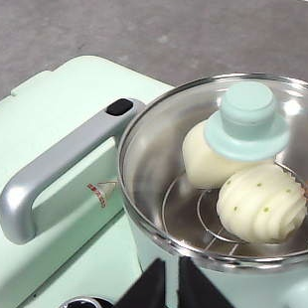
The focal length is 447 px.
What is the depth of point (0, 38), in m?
0.69
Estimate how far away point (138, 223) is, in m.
0.24
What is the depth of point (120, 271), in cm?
32.0
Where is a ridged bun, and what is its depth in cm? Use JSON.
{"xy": [261, 204], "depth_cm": 27.1}
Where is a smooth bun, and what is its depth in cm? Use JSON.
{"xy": [202, 155], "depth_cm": 30.7}
